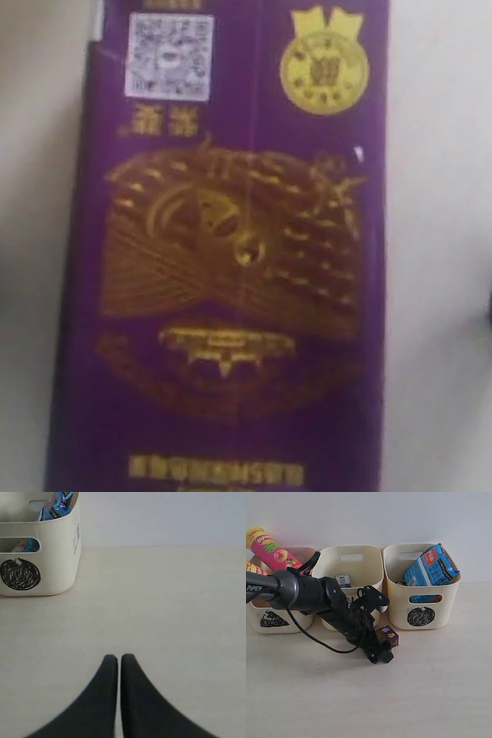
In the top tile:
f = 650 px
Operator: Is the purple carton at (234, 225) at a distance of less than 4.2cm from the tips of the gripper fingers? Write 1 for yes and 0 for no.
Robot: 1
